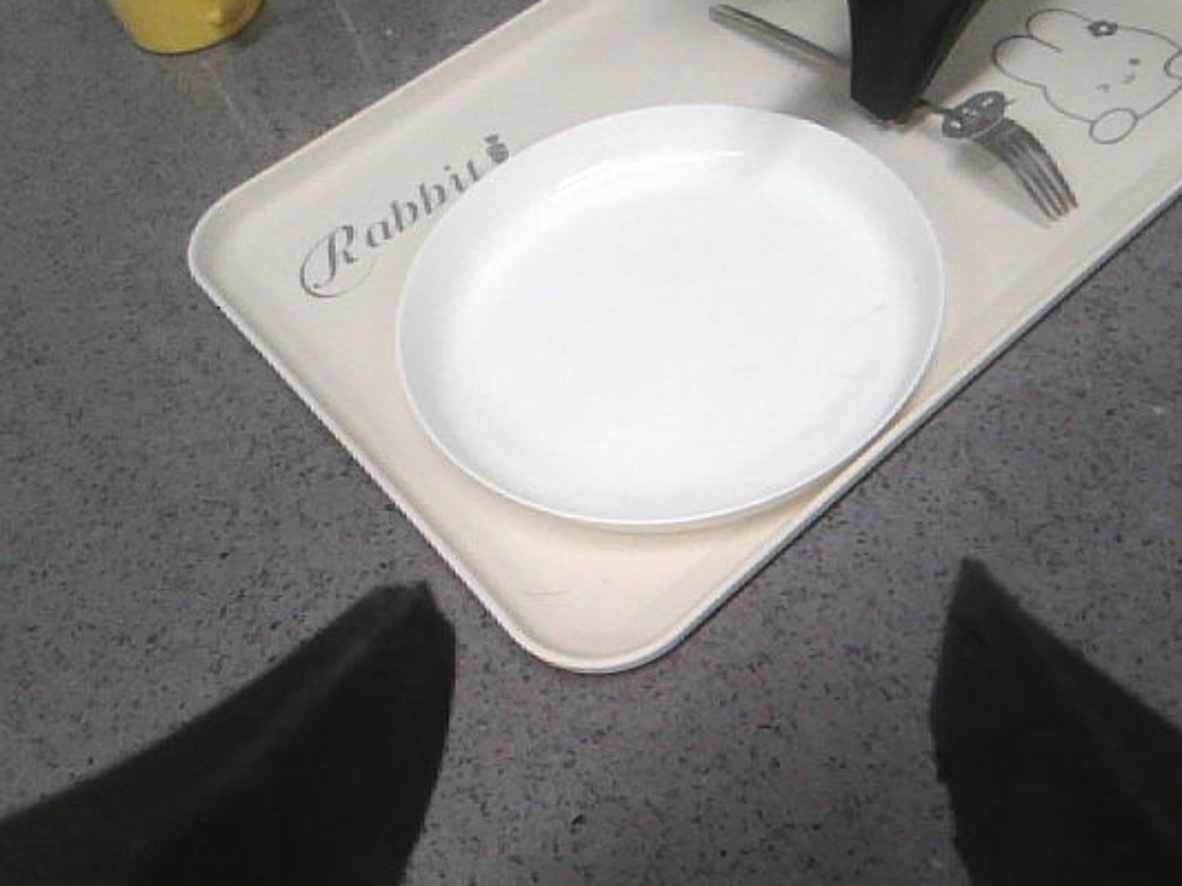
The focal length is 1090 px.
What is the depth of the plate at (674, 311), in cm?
36.4
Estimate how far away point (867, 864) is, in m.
0.274
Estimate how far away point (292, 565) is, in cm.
34.5
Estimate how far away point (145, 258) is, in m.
0.436
